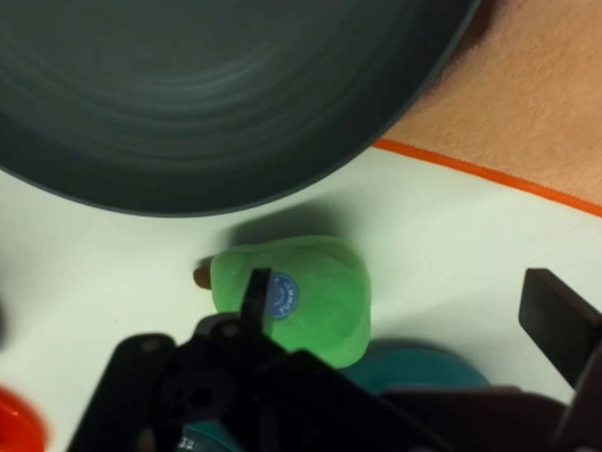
the spot at (306, 364) camera distance:
9.5 cm.
the pear located at (324, 295) z-depth:
20.2 cm.
the spot at (320, 192) depth value:
22.4 cm.
range to the spot at (15, 151):
19.6 cm.
depth reading for the spot at (598, 260):
22.9 cm.
depth at the spot at (188, 89):
19.8 cm.
